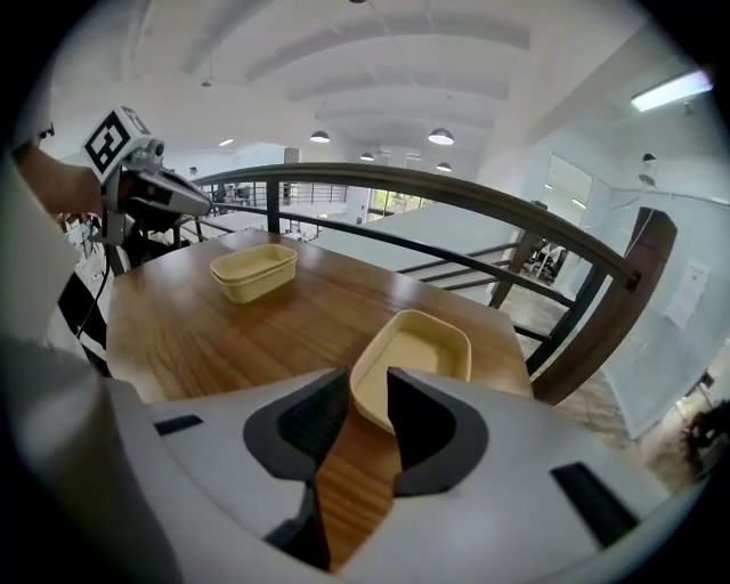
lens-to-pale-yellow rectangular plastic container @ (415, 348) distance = 25.0 cm
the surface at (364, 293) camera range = 37.1 cm
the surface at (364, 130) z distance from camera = 473.8 cm
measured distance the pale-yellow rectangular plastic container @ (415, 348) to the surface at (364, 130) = 705.4 cm
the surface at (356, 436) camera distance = 14.3 cm
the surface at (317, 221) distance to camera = 70.6 cm
